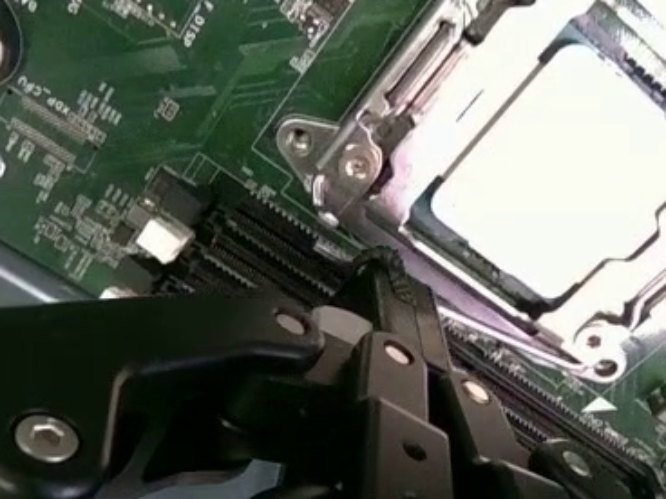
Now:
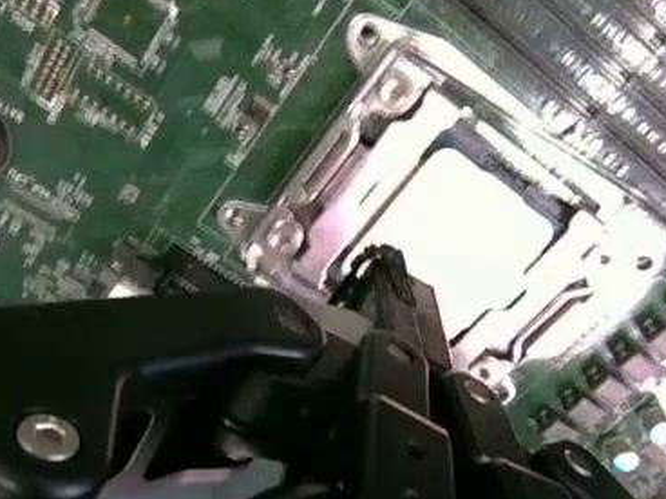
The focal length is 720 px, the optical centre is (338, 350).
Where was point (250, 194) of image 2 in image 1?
[319, 108]
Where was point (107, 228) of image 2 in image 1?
[138, 154]
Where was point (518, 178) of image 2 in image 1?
[659, 87]
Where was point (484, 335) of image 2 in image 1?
[598, 292]
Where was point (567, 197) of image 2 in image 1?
out of view
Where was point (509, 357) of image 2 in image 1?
[625, 320]
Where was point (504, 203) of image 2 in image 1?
[640, 120]
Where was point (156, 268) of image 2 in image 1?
[200, 199]
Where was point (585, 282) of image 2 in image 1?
out of view
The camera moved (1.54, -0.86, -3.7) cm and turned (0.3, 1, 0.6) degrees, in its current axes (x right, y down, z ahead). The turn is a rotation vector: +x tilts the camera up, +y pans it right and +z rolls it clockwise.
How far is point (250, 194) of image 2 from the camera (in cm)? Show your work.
Match in image 1: (319, 108)
Lens distortion: small
With the camera's turn undone = (319, 108) rotated by (-0.3, -1, -0.6) degrees = (304, 112)
Shift in y = 112 - 194 = -82 px
Pixels from centre = 112 - 350 = -238 px
Depth = (focal length * move down - pixels from centre * move ahead) / shift = (720 * (-0.86) - (-238) * (-3.7)) / (-82) = (-619.2 - 880.6) / (-82) = -1499.8 / (-82) = 18.3 cm
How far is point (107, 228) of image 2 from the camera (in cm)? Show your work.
Match in image 1: (138, 154)
Lens distortion: small
With the camera's turn undone = (138, 154) rotated by (-0.3, -1, -0.6) degrees = (123, 159)
Shift in y = 159 - 228 = -69 px
Pixels from centre = 159 - 350 = -191 px
Depth = (focal length * move down - pixels from centre * move ahead) / shift = (720 * (-0.86) - (-191) * (-3.7)) / (-69) = (-619.2 - 706.7) / (-69) = -1325.9 / (-69) = 19.2 cm
